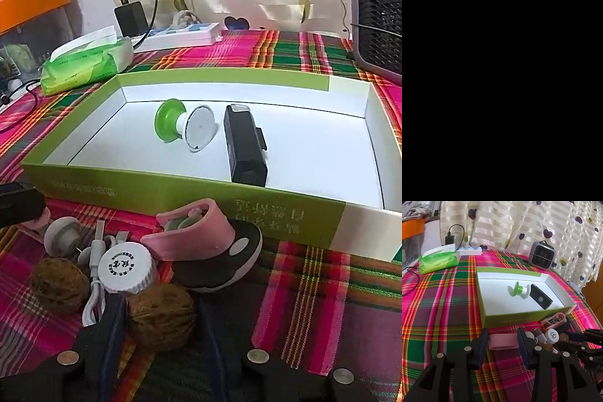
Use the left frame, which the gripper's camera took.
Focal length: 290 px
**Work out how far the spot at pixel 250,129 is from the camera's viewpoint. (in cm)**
Somewhere near 17.7 cm.

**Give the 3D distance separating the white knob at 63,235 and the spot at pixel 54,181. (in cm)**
It comes to 4.9 cm.

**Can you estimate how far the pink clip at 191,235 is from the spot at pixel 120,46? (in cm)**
I'd say 36.0 cm.

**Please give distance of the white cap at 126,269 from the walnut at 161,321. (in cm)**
Approximately 3.3 cm.

